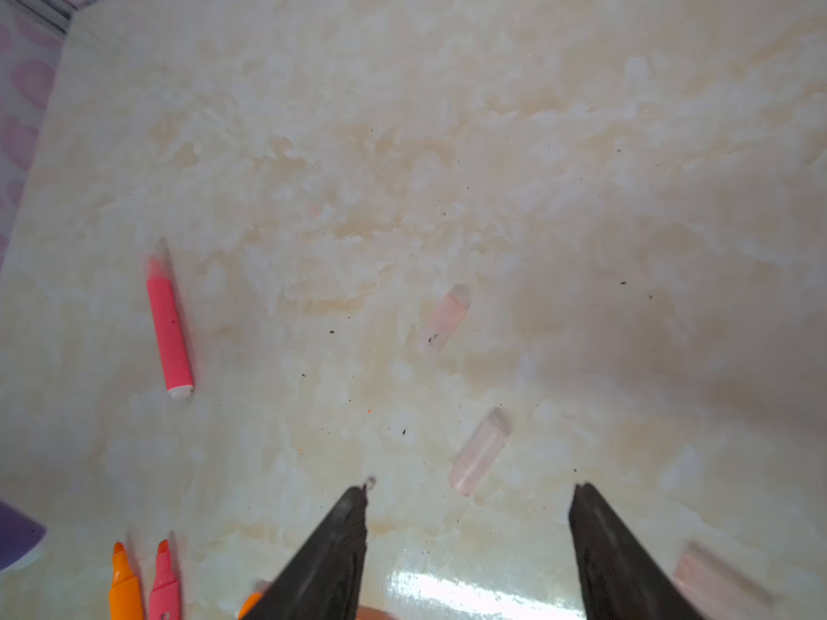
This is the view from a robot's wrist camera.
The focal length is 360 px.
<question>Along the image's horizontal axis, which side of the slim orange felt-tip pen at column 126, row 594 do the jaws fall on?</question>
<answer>right</answer>
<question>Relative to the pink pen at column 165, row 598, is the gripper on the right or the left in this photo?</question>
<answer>right</answer>
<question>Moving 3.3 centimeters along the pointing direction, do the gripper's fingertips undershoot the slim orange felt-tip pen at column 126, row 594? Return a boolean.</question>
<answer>True</answer>
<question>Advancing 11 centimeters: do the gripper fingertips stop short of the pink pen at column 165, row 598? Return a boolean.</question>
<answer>False</answer>
